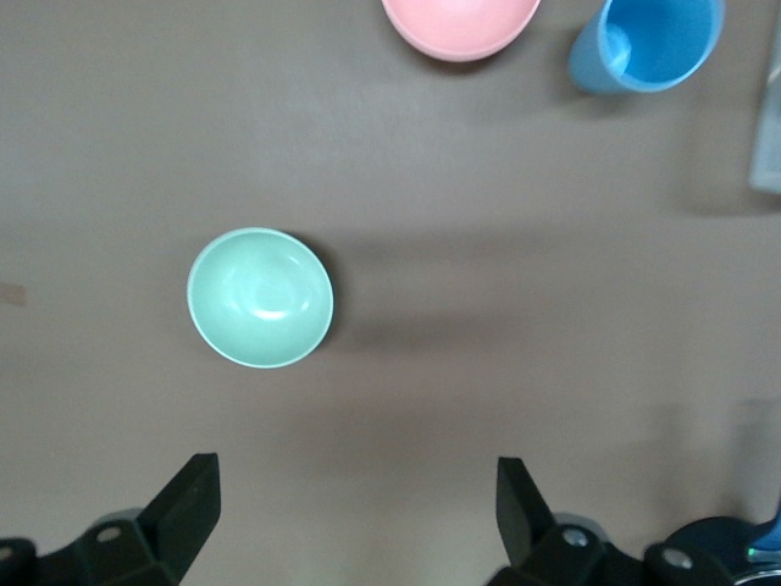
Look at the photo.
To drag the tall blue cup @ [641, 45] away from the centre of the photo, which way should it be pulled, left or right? right
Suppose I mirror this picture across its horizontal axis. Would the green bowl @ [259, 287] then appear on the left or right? left
